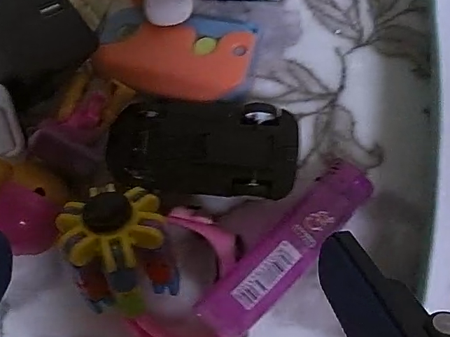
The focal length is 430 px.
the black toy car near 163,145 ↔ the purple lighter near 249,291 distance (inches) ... 2.5
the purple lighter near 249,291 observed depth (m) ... 0.131
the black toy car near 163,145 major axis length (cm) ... 7.4
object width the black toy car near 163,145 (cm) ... 3.5
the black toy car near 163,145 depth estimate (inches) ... 6.5
